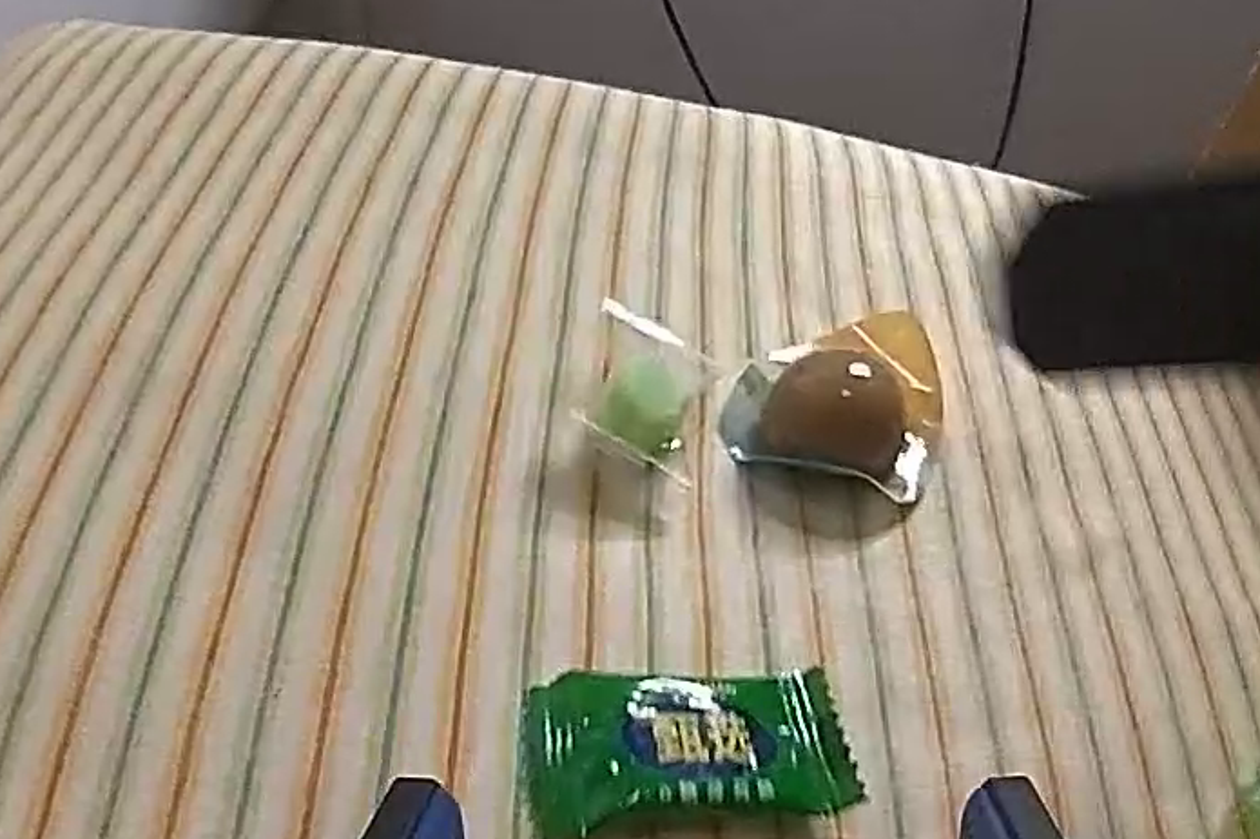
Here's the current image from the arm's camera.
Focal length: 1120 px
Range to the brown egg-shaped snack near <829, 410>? 19.6cm.
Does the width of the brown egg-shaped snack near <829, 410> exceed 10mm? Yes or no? Yes.
